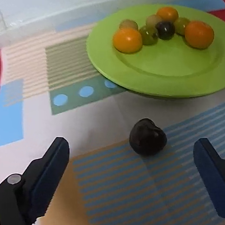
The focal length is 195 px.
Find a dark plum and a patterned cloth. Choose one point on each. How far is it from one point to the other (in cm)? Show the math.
Dark plum: pixel (148, 137), depth ≈ 14.6 cm
Patterned cloth: pixel (165, 207), depth ≈ 12.6 cm
Gap across the image ≈ 5.4 cm
Depth gap = 14.6 - 12.6 = 2.0 cm
Distance = √(gap across the image² + depth gap²) = √(5.4² + 2.0²) = 5.8 cm
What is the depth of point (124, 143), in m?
0.169
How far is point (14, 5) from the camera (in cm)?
25.2
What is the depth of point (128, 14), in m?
0.303
